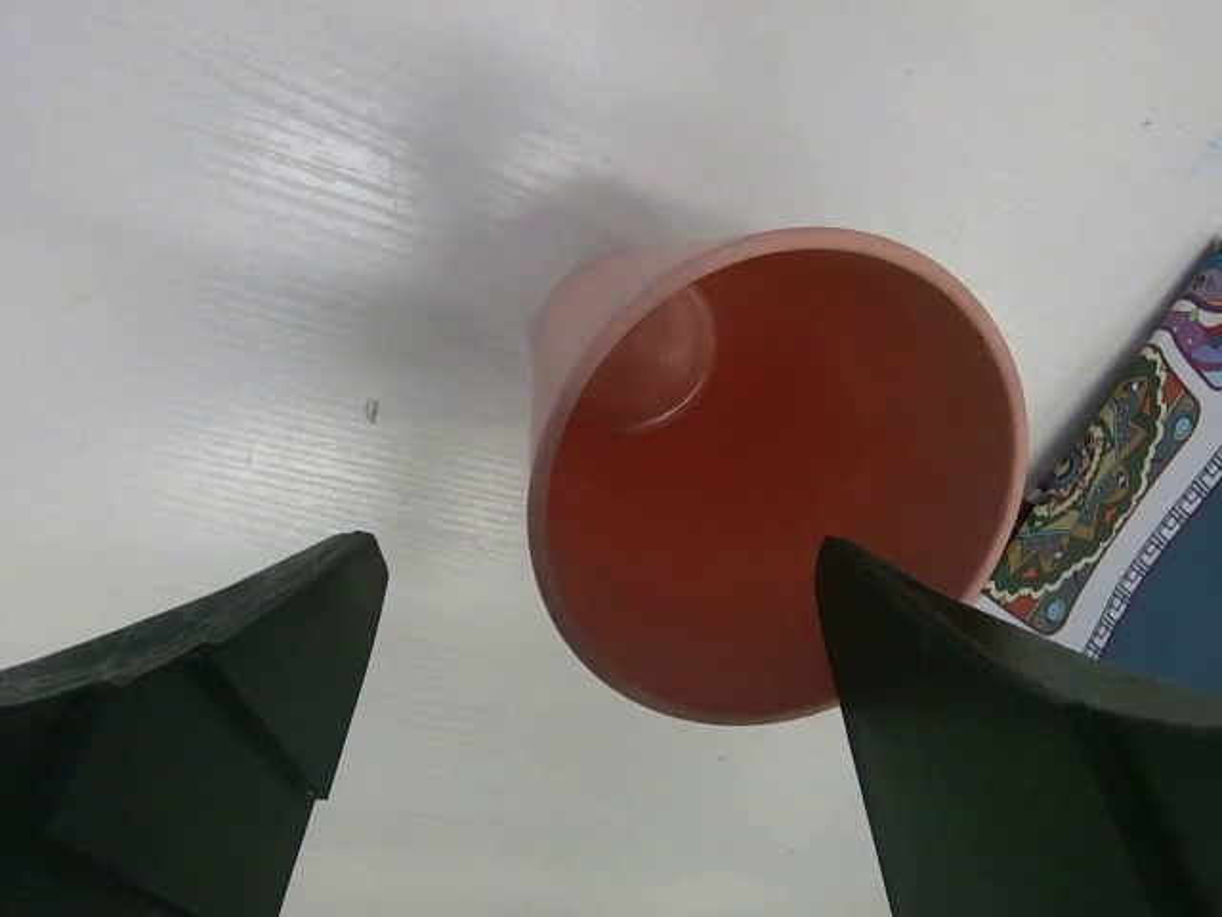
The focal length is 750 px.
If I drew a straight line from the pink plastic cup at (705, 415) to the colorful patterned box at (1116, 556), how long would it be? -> 19.5 centimetres
